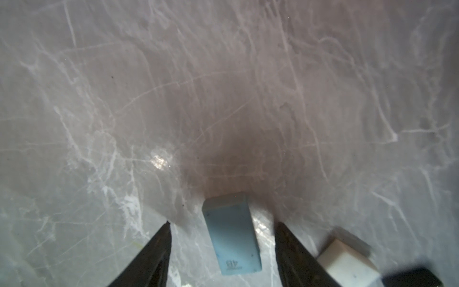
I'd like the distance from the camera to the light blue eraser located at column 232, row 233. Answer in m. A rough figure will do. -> 0.09
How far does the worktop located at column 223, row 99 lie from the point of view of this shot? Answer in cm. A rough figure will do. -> 8
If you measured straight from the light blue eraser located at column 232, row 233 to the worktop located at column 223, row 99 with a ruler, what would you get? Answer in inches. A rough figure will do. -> 3
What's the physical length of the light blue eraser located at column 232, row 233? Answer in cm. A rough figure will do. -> 5
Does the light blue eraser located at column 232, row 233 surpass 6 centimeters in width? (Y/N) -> N
